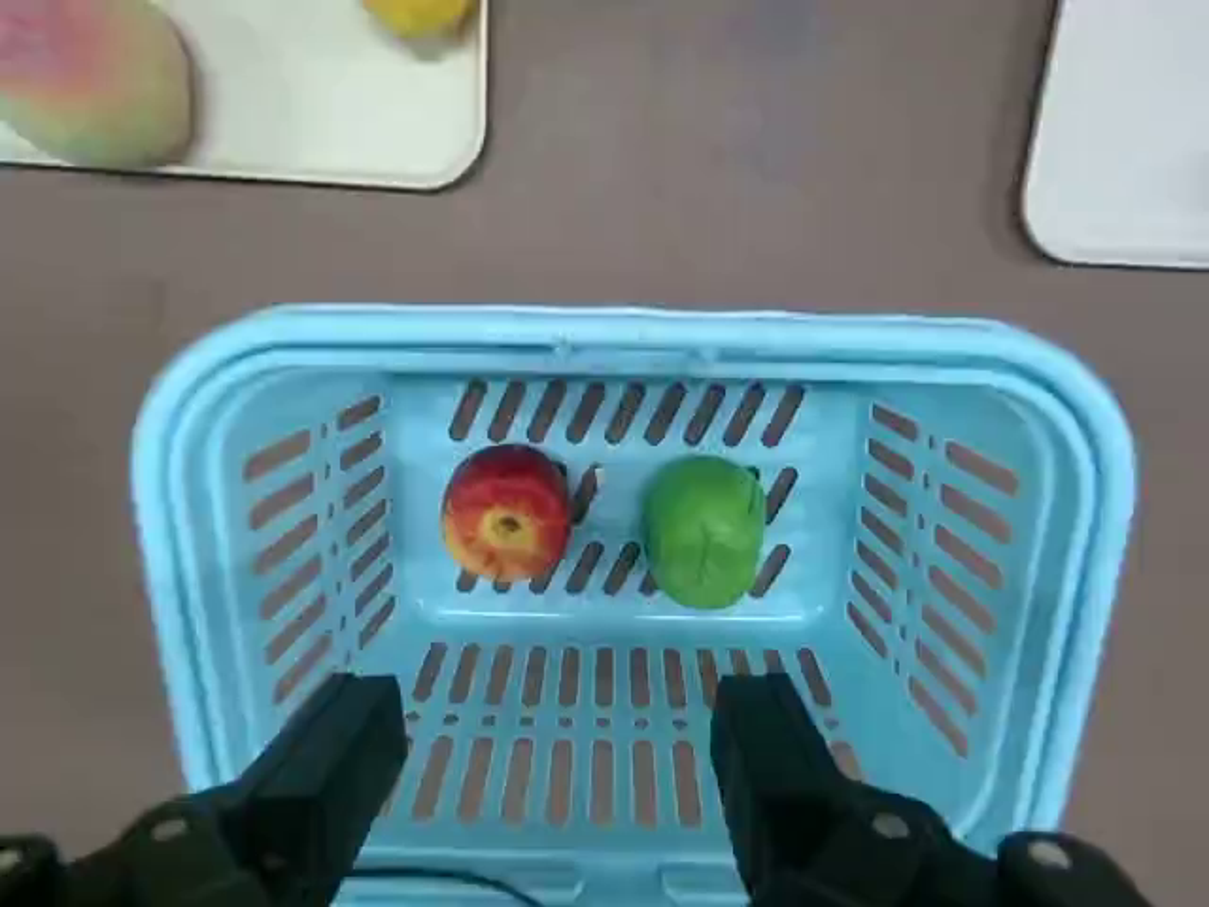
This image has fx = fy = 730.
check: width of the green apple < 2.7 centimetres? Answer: no
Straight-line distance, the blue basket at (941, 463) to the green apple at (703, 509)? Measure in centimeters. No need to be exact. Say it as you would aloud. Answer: eleven centimetres
